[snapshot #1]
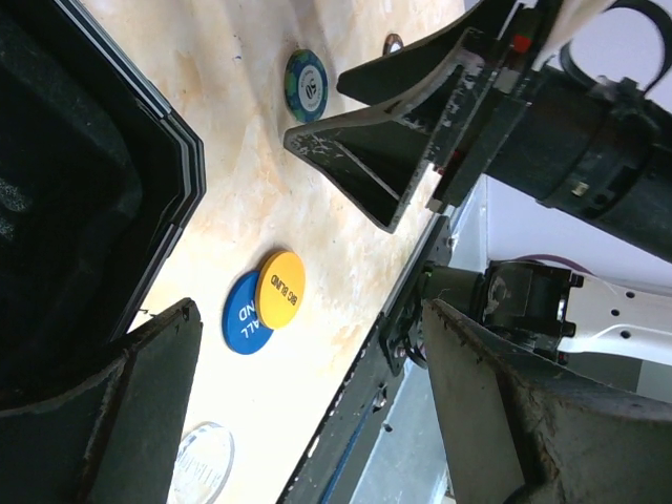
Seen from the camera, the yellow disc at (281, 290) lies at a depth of 27.2 cm.
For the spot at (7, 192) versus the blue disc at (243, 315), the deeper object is the blue disc at (243, 315).
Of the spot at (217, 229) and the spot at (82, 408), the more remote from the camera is the spot at (217, 229).
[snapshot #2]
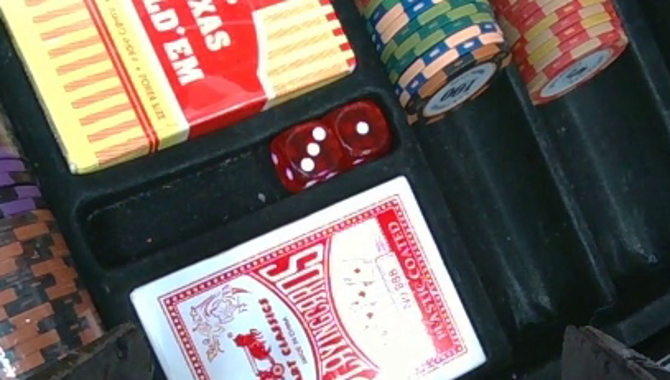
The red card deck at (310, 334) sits 20.7 cm from the camera.
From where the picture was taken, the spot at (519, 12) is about 23.8 cm away.
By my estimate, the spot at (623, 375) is 11.3 cm from the camera.
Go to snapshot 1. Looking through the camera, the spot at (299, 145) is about 24.4 cm away.
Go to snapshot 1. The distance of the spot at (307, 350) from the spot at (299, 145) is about 15.2 cm.
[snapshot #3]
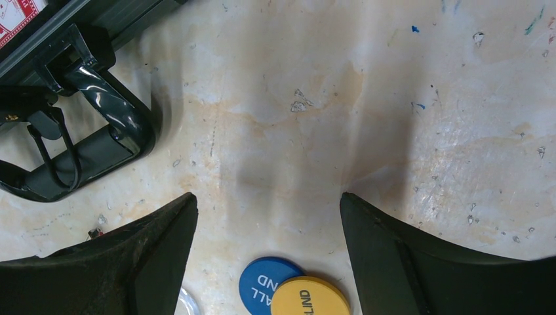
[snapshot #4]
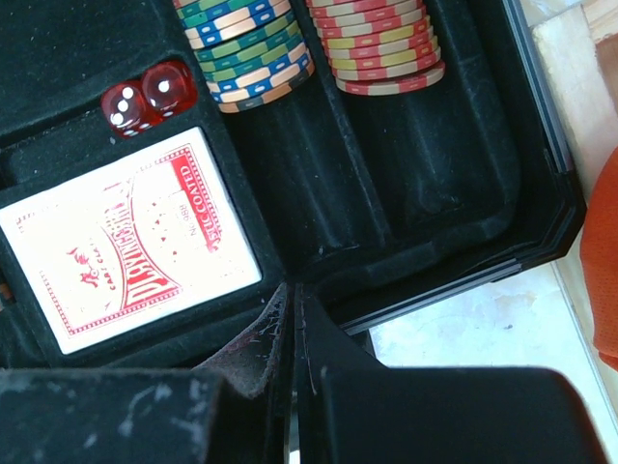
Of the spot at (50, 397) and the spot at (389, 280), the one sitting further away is the spot at (389, 280).
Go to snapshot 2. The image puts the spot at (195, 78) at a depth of 21.0 cm.
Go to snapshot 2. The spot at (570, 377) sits 14.1 cm from the camera.
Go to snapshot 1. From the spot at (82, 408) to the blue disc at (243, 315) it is 17.9 cm.
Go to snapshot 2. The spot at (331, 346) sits 20.8 cm from the camera.
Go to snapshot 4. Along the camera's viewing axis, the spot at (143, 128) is 16.5 cm out.
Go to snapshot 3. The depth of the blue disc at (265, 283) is 17.5 cm.
